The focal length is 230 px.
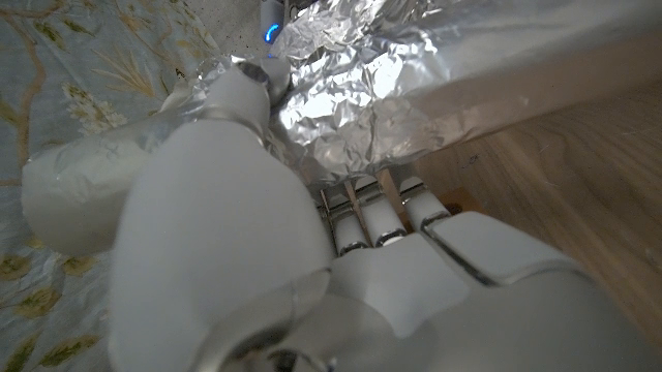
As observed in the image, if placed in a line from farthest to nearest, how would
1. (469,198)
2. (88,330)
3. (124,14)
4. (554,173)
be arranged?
(124,14) > (88,330) > (554,173) > (469,198)

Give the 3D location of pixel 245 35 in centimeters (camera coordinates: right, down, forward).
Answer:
(-26.6, -47.6, 76.3)

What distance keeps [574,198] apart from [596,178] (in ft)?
0.085

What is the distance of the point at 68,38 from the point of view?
37.3 centimetres

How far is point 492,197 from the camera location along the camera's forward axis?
0.734 feet

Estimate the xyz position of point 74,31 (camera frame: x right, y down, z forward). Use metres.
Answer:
(-0.422, -0.248, 0.387)

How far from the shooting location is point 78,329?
0.928 feet

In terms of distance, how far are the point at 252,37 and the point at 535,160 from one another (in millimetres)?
821

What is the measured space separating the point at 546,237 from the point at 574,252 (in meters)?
0.019

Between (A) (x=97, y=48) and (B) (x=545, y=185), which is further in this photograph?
(A) (x=97, y=48)

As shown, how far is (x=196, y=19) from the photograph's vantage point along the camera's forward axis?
0.697m

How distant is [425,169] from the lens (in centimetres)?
34.8

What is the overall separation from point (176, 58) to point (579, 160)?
751 mm

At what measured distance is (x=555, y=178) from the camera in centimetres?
20.1

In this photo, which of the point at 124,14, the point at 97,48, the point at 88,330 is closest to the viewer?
the point at 88,330

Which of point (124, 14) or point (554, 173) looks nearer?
point (554, 173)

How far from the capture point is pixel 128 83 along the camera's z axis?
0.435m

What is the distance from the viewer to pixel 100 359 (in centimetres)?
29.4

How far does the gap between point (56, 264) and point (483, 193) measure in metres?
0.498

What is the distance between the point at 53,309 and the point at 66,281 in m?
0.029

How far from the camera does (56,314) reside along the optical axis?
0.270 meters

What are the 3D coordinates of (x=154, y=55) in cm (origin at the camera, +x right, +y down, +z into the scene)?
(-38.5, -28.2, 51.7)

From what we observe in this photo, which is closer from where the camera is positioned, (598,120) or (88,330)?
(598,120)
